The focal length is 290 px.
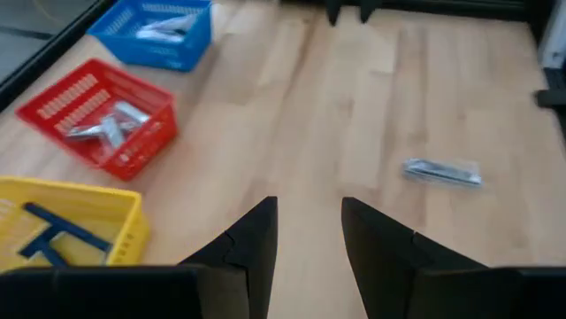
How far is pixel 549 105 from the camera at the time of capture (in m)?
0.36

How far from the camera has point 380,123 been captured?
358 millimetres

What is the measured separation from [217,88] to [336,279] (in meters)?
0.29

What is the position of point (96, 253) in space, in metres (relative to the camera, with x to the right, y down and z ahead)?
(-0.184, 0.089, 0.277)

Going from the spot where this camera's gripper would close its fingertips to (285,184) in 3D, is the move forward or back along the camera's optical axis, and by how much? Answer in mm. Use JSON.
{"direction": "forward", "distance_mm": 209}

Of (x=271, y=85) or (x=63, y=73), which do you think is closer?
(x=271, y=85)

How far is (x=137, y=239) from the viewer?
266mm

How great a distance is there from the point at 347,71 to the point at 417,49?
123 millimetres

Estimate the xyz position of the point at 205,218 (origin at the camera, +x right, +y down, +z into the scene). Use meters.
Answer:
(-0.084, 0.059, 0.301)

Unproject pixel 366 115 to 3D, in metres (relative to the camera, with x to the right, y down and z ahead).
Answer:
(0.104, -0.060, 0.367)

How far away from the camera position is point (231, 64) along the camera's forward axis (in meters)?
0.43

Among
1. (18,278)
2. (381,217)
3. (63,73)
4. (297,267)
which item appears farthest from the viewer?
(63,73)

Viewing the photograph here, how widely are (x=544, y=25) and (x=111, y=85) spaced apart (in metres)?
0.64

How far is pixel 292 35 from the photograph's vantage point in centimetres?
46.8

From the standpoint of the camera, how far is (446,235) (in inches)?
10.98

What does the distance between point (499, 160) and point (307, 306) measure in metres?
0.27

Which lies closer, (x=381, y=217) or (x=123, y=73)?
(x=381, y=217)

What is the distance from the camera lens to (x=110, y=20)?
16.77 inches

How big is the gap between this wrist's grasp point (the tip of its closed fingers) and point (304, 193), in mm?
203

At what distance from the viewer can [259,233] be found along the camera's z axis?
7.5cm

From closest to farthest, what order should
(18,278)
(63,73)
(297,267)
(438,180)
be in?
(18,278) < (297,267) < (438,180) < (63,73)

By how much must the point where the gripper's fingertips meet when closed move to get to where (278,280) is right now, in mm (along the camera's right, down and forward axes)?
(-17, 90, 155)

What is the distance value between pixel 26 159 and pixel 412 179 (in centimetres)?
46.6

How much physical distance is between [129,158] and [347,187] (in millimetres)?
238

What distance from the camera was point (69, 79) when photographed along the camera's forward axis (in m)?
0.35

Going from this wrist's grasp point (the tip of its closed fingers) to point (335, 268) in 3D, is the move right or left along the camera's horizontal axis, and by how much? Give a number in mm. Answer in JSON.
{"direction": "right", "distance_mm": 37}

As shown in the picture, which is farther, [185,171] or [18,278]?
[185,171]
